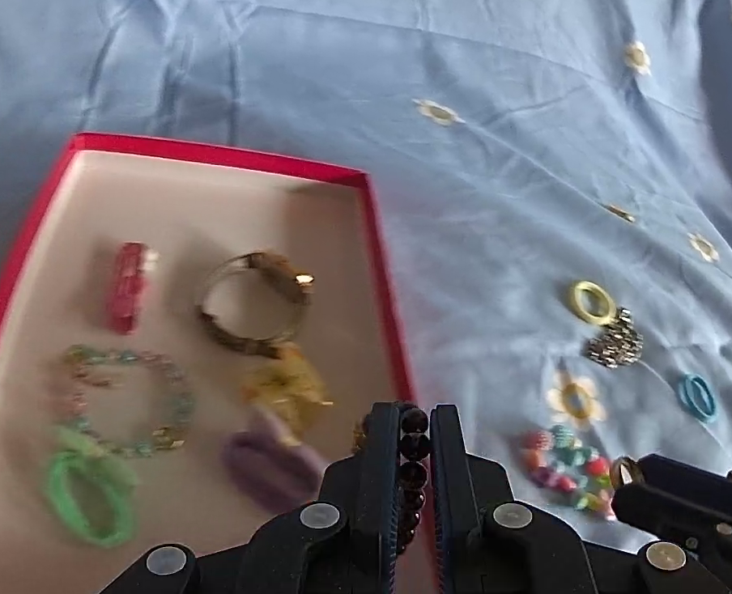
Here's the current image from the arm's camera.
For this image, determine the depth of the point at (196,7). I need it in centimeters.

40.6

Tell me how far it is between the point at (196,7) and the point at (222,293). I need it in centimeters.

31.7

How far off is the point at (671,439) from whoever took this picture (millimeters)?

282

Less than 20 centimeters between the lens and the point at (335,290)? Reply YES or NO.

NO

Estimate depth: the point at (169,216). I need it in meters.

0.299

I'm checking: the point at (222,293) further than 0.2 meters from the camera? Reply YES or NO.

YES

